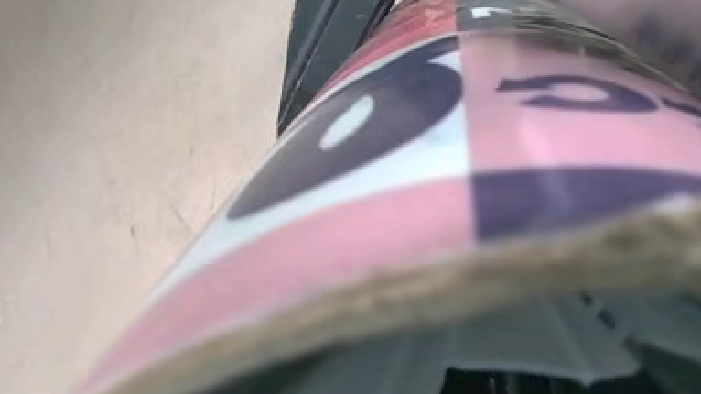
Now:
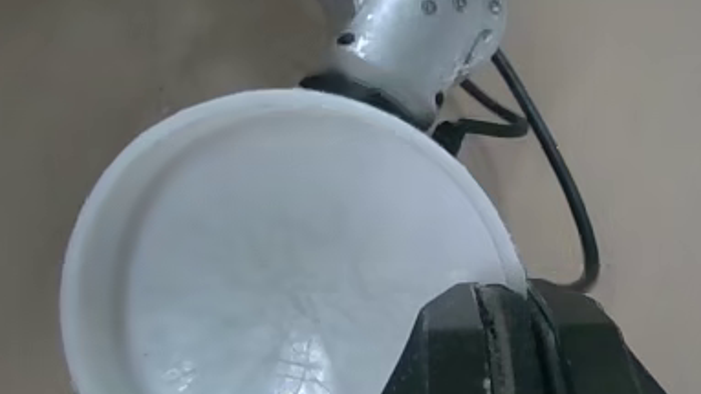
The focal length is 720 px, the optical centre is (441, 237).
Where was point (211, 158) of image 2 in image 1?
moved
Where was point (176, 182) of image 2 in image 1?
moved
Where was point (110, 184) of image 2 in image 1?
moved
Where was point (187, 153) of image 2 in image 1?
moved
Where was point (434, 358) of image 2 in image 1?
on the gripper
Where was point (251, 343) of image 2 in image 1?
out of view
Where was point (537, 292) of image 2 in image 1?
on the gripper
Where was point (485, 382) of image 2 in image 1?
on the gripper
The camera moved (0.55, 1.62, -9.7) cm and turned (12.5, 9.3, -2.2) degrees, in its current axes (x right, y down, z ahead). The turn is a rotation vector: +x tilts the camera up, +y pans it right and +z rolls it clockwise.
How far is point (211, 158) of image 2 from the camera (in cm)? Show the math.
Match in image 1: it moved, so can't triangulate
Depth by eye ≈ 10.1 cm
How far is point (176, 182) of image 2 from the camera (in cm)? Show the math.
Match in image 1: it moved, so can't triangulate
Depth by eye ≈ 10.1 cm
